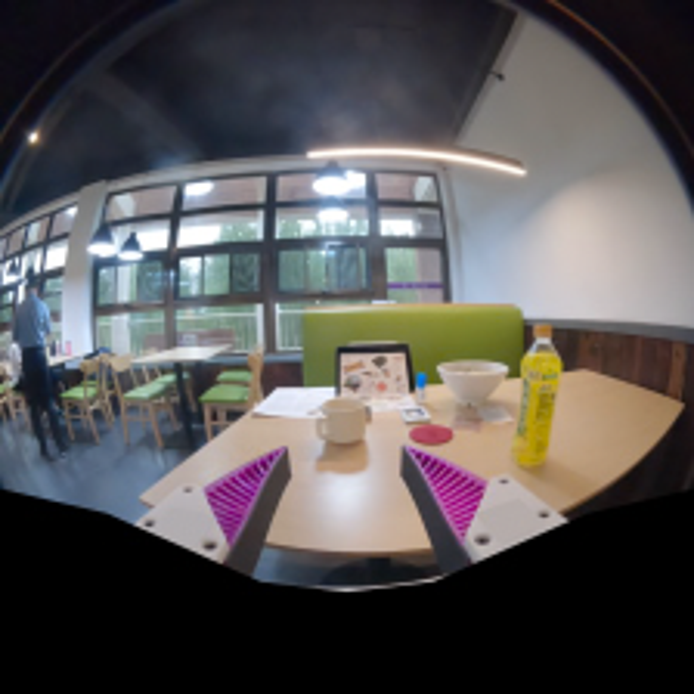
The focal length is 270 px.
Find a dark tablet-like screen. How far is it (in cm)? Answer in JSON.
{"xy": [373, 370], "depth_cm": 87.7}
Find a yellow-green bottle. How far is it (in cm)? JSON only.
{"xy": [540, 401], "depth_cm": 31.7}
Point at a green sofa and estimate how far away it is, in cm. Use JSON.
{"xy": [413, 336], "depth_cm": 141.6}
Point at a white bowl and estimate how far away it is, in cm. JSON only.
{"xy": [472, 385], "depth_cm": 60.7}
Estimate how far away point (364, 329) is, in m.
1.417
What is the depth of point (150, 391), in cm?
170.2
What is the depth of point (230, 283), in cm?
282.1
